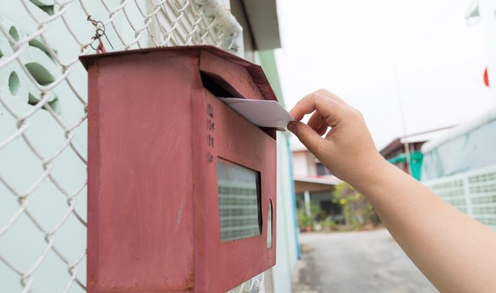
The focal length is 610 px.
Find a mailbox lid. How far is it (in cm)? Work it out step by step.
Position in the image: (213, 65)
Edge pixels: (79, 56), (267, 80)
Span in pixels = √((267 − 79)² + (80 − 56)²) = 190 px
True span ≈ 20.6 cm
Distance = focal length × true span ÷ span in pixels = 610 × 20.6 ÷ 190 = 66.1 cm
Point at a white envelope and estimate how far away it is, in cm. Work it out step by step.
Position in the image: (260, 111)
Edge pixels: (219, 98), (294, 120)
Span in pixels = √((294 − 219)² + (120 − 98)²) = 78 px
True span ≈ 8.9 cm
Distance = focal length × true span ÷ span in pixels = 610 × 8.9 ÷ 78 = 69.6 cm
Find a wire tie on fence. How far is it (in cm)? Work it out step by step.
Position in the image: (99, 35)
Edge pixels: (90, 15), (103, 52)
Span in pixels = √((103 − 90)² + (52 − 15)²) = 39 px
True span ≈ 4.4 cm
Distance = focal length × true span ÷ span in pixels = 610 × 4.4 ÷ 39 = 68.8 cm
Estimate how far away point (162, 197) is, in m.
0.587
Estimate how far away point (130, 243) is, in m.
0.589
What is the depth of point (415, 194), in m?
0.749
